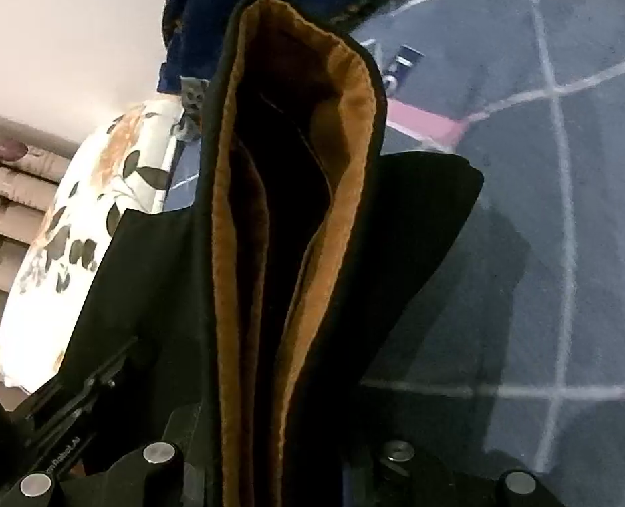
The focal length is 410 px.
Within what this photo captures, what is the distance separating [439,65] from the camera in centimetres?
21.9

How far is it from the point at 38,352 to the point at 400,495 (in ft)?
2.355

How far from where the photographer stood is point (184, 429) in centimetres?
8.6

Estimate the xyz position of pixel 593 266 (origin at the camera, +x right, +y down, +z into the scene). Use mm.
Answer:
(101, 4, 122)

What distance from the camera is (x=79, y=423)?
18.4 centimetres

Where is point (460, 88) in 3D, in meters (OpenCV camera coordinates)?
(0.082, -0.089, 0.201)

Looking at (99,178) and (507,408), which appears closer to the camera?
(507,408)

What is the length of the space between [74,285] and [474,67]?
0.643 metres

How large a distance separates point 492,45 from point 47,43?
2.449 ft

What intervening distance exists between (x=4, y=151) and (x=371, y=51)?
0.965 meters

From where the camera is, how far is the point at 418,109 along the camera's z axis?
0.735ft

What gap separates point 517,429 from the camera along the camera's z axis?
12.5cm

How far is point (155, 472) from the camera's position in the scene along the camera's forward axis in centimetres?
6.9

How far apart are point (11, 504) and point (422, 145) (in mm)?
226

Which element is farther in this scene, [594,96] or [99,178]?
[99,178]

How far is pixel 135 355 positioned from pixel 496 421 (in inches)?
8.35

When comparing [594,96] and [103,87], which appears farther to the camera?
[103,87]

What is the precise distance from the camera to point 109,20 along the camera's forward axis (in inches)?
21.14

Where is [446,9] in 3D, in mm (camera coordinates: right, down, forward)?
(91, -159, 225)

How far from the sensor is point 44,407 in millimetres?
228

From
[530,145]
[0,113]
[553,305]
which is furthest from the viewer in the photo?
[0,113]

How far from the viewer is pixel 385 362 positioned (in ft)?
0.615

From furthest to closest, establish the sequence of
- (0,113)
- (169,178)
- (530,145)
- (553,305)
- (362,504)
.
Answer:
1. (0,113)
2. (169,178)
3. (530,145)
4. (553,305)
5. (362,504)
